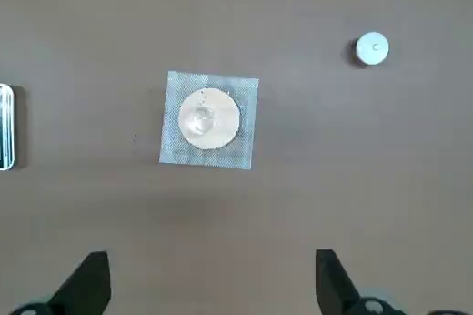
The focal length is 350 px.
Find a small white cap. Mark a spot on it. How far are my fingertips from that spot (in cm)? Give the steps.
Where the fingertips would meet: pixel (215, 252), depth ≈ 15.6 cm
Small white cap: pixel (372, 49), depth ≈ 56.3 cm
Ahead = object depth - fingertip depth = 56.3 - 15.6 = 40.7 cm
Right of the fingertips ≈ 22.9 cm
Down from the fingertips ≈ -18.2 cm
Total distance = √(ahead² + right² + down²) = √(40.7² + 22.9² + (-18.2)²) = 50.1 cm
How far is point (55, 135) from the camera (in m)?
0.613
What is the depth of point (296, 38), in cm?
59.2
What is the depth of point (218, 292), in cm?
61.4
